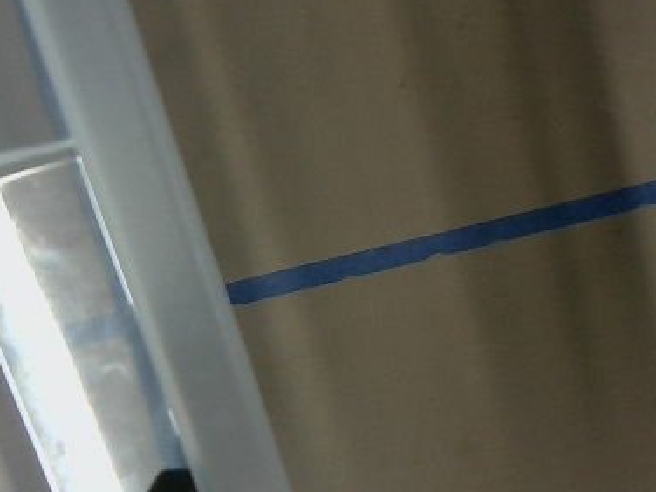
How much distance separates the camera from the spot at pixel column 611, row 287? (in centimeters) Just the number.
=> 32.9
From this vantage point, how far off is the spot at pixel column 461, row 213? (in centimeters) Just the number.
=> 32.0
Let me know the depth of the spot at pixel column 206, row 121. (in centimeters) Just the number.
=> 30.9
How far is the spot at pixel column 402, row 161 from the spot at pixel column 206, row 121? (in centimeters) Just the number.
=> 7.6
